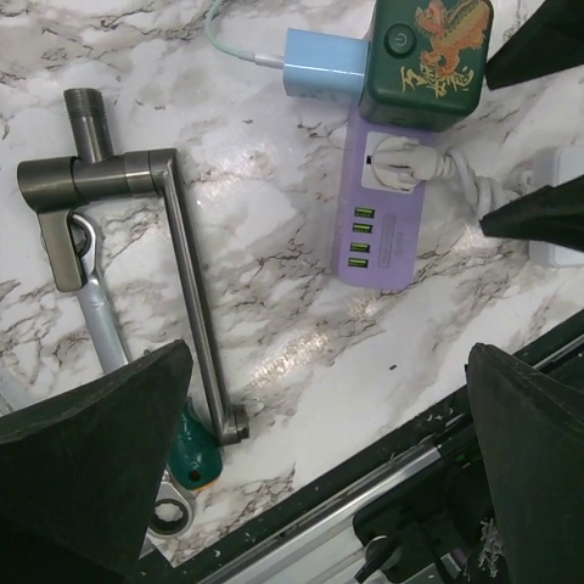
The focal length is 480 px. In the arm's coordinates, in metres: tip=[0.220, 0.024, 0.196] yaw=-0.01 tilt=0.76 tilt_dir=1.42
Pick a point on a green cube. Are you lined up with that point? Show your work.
Green cube: pixel (431, 55)
Going straight down, the gripper lands at: (306, 291)
Offset right in the image ≈ 0.057 m
Offset up in the image ≈ 0.124 m
Image right, in the arm's axes = (cos(yaw), sin(yaw)) = (cos(-0.01), sin(-0.01)) = (1.000, -0.010)
Image up, in the arm's axes = (-sin(yaw), cos(yaw)) = (0.010, 1.000)
Move = offset right × image right + offset up × image up = 0.057 × (1.000, -0.010) + 0.124 × (0.010, 1.000) = (0.058, 0.123) m
New position = tip + move = (0.220, 0.024) + (0.058, 0.123) = (0.278, 0.147) m
Length of the move = √(0.058² + 0.123²) = 0.136 m
Lined up (within 0.02 m)? 0.136 ≥ 0.02, so no
